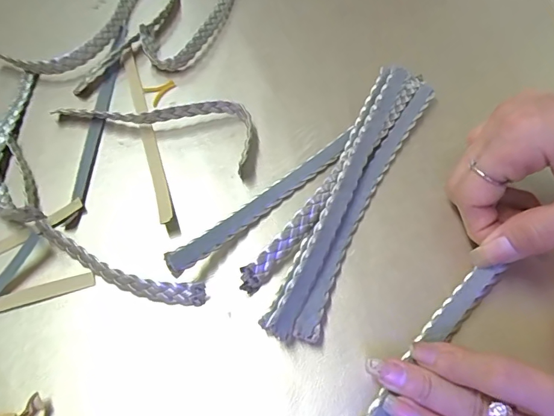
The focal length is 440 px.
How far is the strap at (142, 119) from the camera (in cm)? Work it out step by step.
Endpoints: (55, 110), (250, 177)
Actual size ~ 14.0 cm
Size in pixels = sqrt((250 - 55)**2 + (177 - 110)**2) = 206 px
Distance = focal length * actual size / size in pixels = 440 * 14.0 / 206 = 29.9 cm
